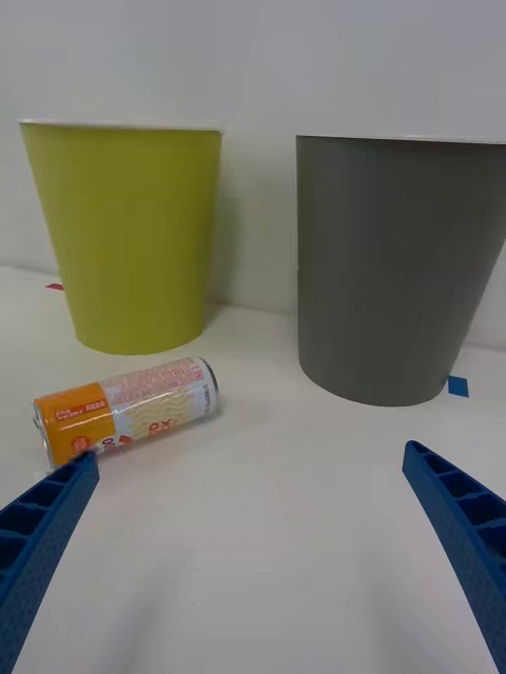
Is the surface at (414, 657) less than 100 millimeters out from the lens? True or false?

False.

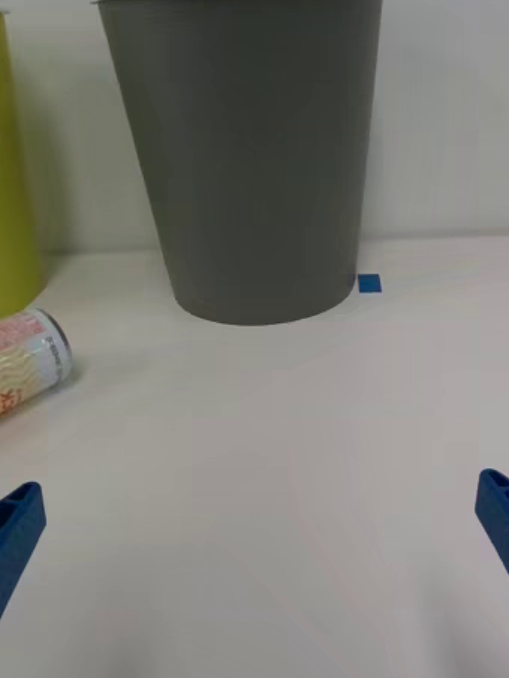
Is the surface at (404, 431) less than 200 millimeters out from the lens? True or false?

False.

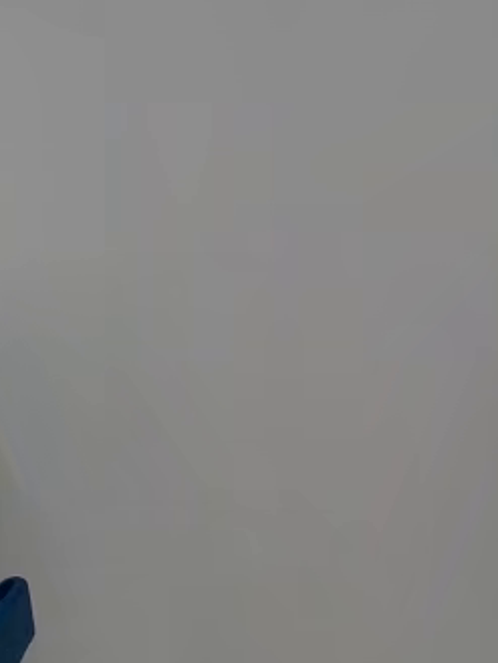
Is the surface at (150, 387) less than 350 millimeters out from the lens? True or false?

False.

